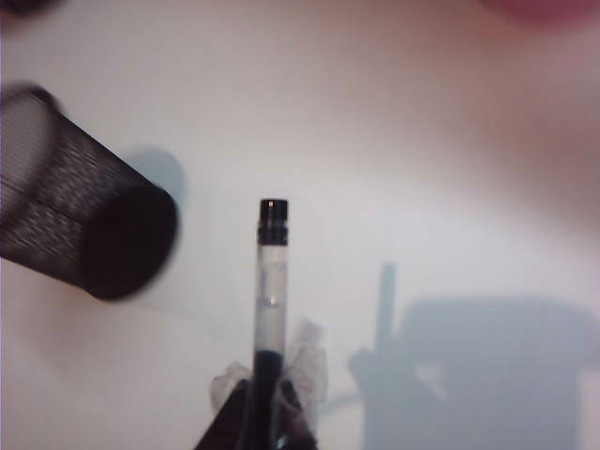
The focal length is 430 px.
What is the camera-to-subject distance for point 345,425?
7.88 inches

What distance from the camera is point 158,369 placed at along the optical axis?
0.247 meters

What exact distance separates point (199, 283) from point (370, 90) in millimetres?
159

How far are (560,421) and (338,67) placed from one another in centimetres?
22.8

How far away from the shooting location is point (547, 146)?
0.213 meters

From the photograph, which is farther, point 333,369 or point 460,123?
point 460,123

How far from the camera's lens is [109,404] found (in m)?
0.250

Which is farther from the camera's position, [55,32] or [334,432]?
[55,32]

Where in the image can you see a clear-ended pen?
(270, 280)

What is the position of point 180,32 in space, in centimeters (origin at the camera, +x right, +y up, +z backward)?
(-10.5, 16.1, -36.0)

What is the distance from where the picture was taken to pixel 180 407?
23.3 centimetres

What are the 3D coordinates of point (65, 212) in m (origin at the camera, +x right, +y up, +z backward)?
(-0.123, 0.006, -0.219)

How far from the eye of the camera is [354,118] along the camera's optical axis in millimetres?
262

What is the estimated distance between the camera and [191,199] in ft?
0.945

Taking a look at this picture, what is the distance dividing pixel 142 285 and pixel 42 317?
0.283 ft

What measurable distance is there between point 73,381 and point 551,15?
35.2cm

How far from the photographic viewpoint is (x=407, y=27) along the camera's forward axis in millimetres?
271

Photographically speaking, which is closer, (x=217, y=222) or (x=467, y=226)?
(x=467, y=226)
